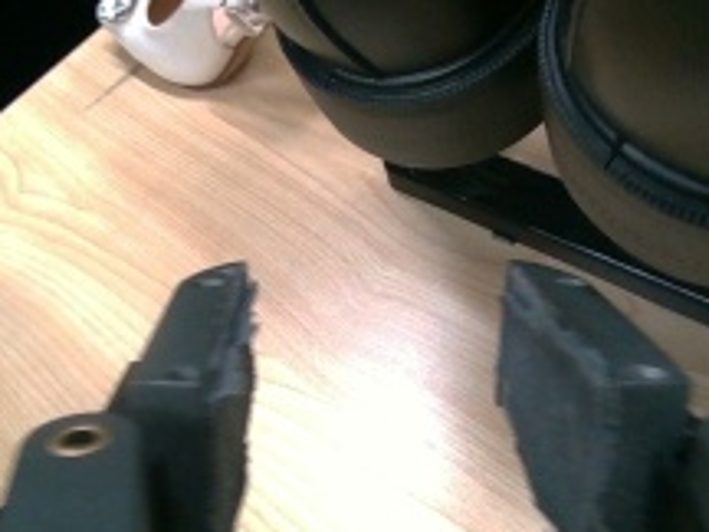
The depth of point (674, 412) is 7.3 centimeters.
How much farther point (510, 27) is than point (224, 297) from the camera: 7.2 centimeters.
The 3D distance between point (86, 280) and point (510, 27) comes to 26.3 centimeters.
